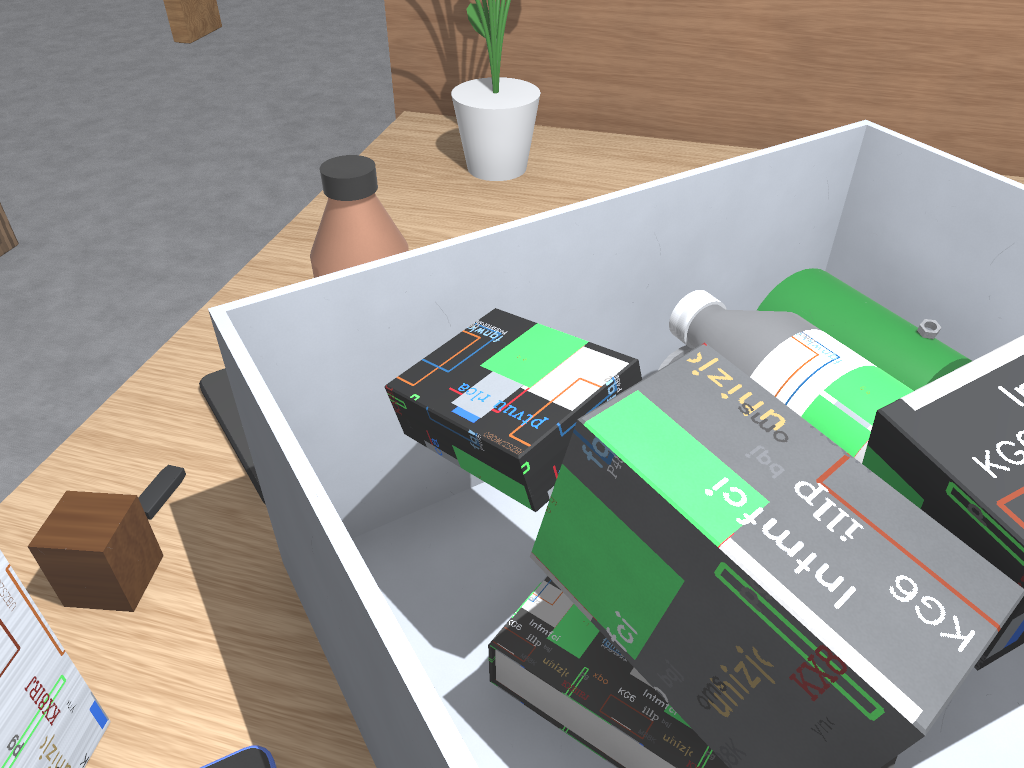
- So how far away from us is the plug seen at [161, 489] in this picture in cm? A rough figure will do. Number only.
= 48
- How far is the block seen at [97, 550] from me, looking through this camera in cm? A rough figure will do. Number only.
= 39
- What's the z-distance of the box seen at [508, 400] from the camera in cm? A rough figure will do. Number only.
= 31
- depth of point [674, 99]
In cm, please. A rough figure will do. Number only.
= 86
